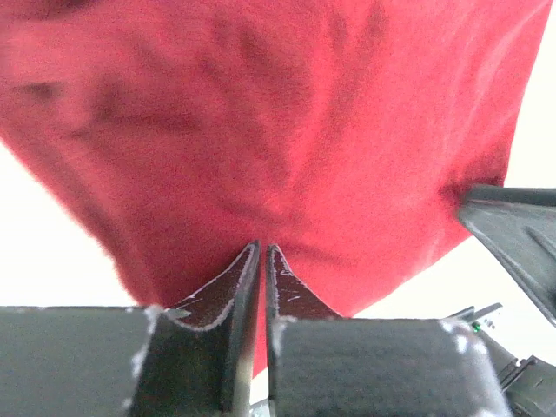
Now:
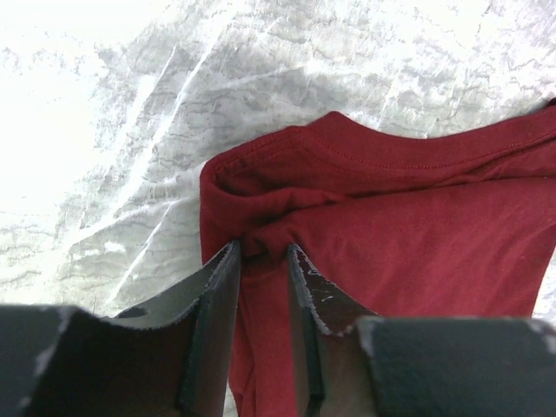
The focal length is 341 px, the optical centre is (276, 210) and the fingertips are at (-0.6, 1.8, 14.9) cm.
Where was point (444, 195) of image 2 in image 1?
out of view
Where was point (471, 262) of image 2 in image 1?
[437, 80]
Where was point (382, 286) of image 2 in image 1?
[319, 120]
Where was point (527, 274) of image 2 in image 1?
[506, 94]
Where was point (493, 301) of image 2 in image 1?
[467, 138]
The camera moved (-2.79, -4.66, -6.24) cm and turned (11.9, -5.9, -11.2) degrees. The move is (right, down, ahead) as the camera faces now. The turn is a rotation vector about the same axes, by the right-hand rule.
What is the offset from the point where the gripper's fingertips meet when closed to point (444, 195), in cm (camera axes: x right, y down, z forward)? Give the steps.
In image 1: out of view, so can't triangulate
Depth ≈ 19.4 cm
Right of the camera = (x − centre x) × depth ÷ focal length = (444 − 276) × 19.4 ÷ 341 = 9.6 cm
Down from the camera = (y − centre y) × depth ÷ focal length = (195 − 210) × 19.4 ÷ 341 = -0.9 cm
Offset = (right, down, depth) − fingertips = (9.6, -0.9, 19.4) − (-0.6, 1.8, 14.9) = (10.2, -2.7, 4.5) cm
Is that point where the fingertips would close? no
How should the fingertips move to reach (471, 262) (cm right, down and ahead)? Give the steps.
In image 1: (437, 80)
Lens distortion: small
Corrected for the turn = (437, 80) rotated by (-11.9, 5.9, 11.2) degrees = (489, 187)
Parallax in y = 187 − 262 = -75 px
Pixels from centre = 187 − 210 = -23 px
Depth = (focal length × move down − pixels from centre × move ahead) ÷ parallax = (341 × (-4.66) − (-23) × (-6.24)) ÷ (-75) = (-1589.06 − 143.52) ÷ (-75) = -1732.58 ÷ (-75) = 23.1 cm
Right of the camera = (x − centre x) × depth ÷ focal length = (471 − 276) × 23.1 ÷ 341 = 13.2 cm
Down from the camera = (y − centre y) × depth ÷ focal length = (262 − 210) × 23.1 ÷ 341 = 3.5 cm
Offset = (right, down, depth) − fingertips = (13.2, 3.5, 23.1) − (-0.6, 1.8, 14.9) = (13.8, 1.7, 8.2) cm
Is that point where the fingertips would close? no
